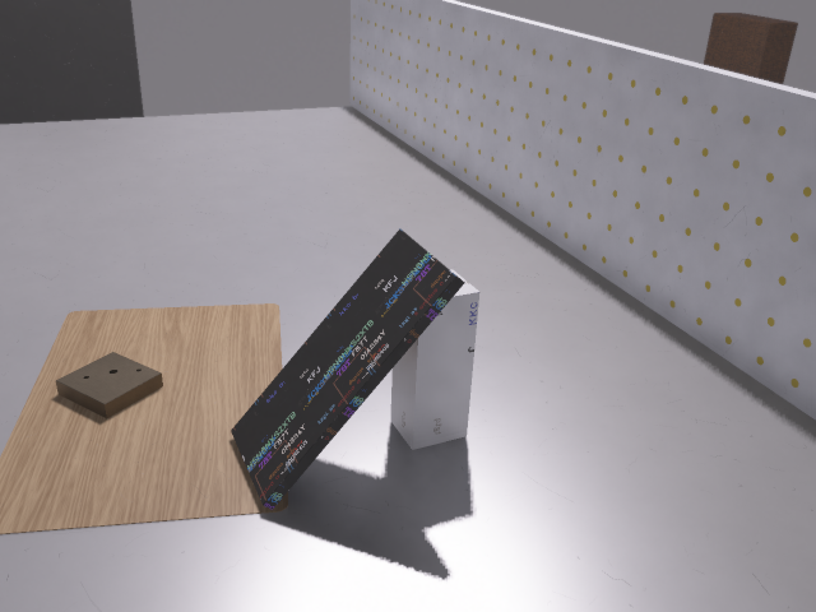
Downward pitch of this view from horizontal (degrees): 27
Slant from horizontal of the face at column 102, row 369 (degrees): 0
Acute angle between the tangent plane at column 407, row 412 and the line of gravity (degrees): 0
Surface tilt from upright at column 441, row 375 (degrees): 0
